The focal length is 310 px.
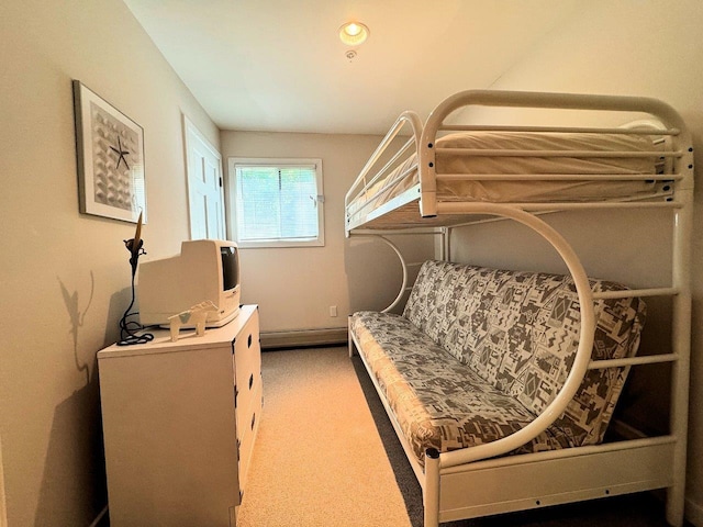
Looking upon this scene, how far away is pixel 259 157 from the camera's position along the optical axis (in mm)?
3133

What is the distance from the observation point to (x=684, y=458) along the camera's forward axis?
3.49 ft

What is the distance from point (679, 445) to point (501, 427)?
2.08ft

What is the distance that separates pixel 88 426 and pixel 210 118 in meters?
2.52

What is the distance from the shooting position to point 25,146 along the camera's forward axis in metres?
0.93

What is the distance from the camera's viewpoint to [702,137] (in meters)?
1.07

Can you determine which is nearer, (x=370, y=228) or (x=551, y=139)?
(x=551, y=139)

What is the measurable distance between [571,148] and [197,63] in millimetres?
2147

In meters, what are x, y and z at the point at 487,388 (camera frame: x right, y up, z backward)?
(0.61, -0.56, -1.37)

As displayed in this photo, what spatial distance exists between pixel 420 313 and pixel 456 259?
2.61 feet

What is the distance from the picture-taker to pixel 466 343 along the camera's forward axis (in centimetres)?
171

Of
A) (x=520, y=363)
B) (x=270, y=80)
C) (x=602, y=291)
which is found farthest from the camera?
(x=270, y=80)

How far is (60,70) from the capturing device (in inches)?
42.6

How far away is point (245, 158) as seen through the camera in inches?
122

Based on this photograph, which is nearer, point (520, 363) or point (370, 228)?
point (520, 363)

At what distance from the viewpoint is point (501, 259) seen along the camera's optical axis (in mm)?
2236

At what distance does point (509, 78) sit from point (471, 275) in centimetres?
139

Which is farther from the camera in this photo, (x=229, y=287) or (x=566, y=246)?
(x=229, y=287)

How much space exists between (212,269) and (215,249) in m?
0.09

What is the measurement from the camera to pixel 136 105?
1581mm

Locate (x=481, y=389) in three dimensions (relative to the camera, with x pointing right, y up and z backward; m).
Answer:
(0.57, -0.55, -1.35)

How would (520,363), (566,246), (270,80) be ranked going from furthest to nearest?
1. (270,80)
2. (520,363)
3. (566,246)

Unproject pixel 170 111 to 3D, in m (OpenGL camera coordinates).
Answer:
(-1.16, 0.98, -1.98)
